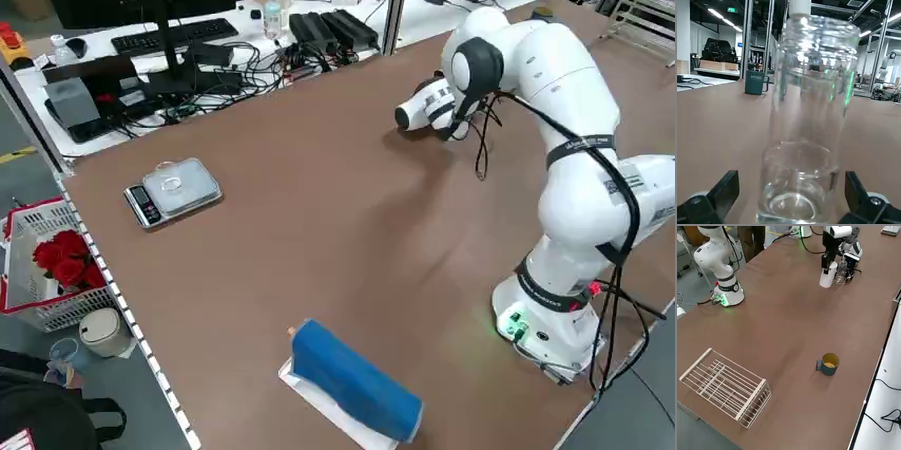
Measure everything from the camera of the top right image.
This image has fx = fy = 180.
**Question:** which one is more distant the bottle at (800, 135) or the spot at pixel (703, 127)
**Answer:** spot at pixel (703, 127)

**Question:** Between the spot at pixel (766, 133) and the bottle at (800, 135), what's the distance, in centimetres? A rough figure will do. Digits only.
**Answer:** 22

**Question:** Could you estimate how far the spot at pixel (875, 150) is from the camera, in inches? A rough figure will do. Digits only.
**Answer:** 14

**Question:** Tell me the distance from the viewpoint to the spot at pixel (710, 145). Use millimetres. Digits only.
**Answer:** 289

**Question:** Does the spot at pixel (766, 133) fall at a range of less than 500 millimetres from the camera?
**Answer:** Yes.

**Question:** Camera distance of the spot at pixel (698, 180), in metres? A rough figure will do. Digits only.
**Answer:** 0.21

